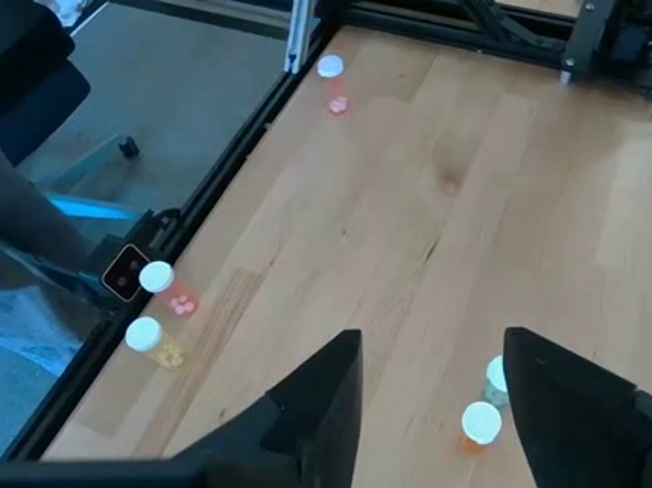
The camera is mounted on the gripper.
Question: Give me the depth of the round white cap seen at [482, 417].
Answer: 0.332 m.

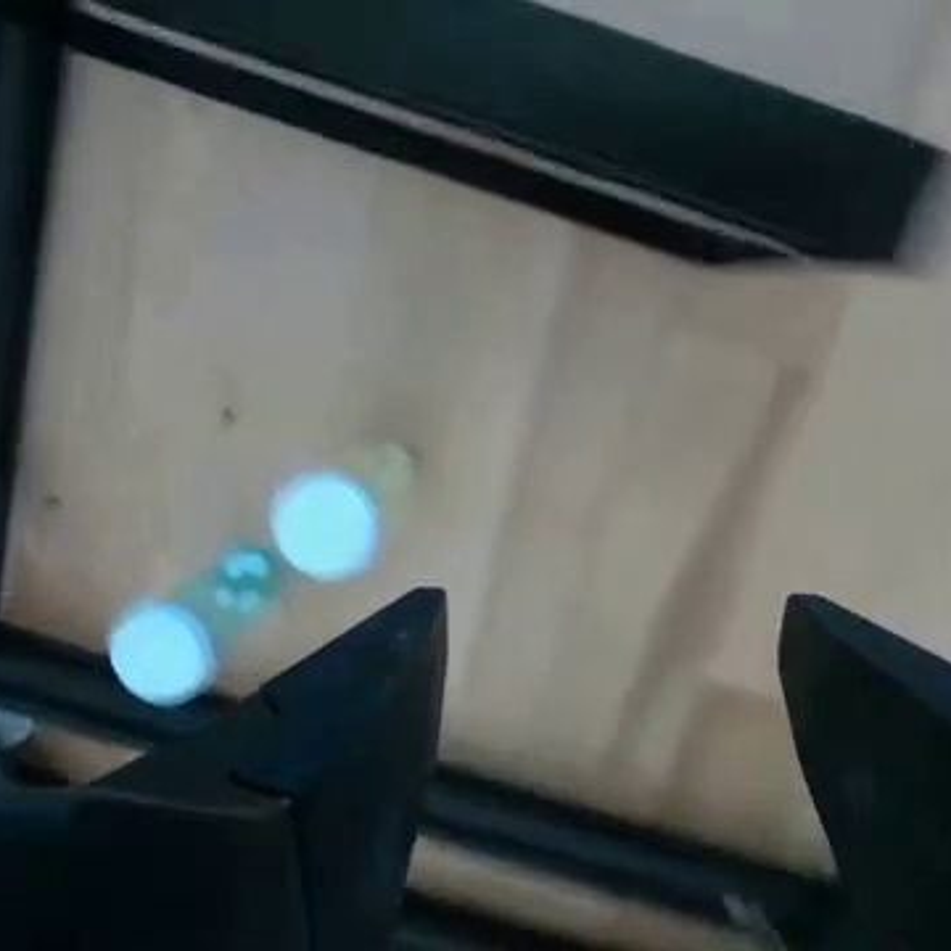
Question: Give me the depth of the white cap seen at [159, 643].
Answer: 0.229 m.

